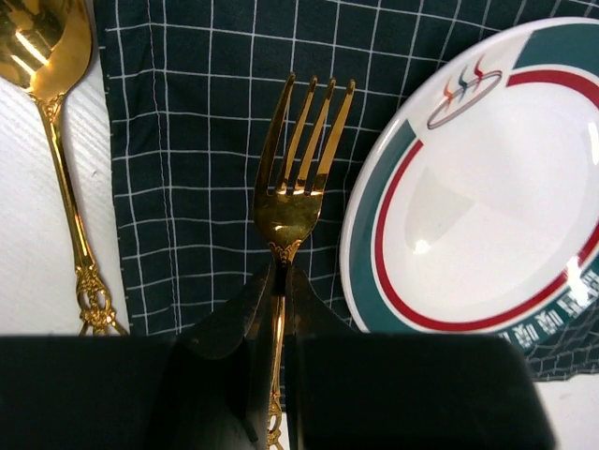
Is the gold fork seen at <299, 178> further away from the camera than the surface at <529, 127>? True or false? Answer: false
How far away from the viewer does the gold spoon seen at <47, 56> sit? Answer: about 12.4 centimetres
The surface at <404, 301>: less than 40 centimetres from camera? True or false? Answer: true
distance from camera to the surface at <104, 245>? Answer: about 16.9 centimetres
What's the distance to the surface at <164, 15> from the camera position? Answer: about 13.4 centimetres
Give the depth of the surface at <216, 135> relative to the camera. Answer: about 15.7 centimetres
